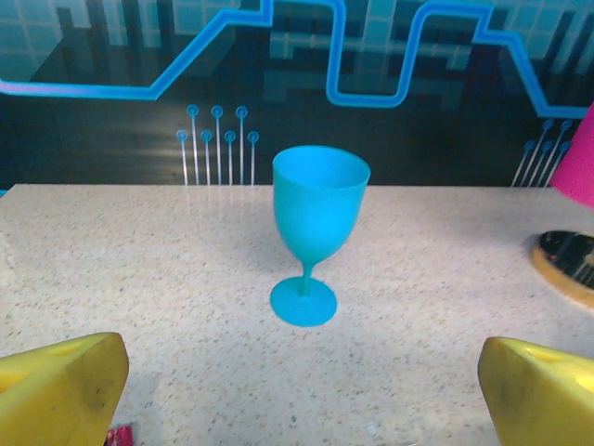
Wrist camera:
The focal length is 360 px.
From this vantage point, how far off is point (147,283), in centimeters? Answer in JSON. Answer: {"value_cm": 40.8}
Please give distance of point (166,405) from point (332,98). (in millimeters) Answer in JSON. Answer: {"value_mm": 466}
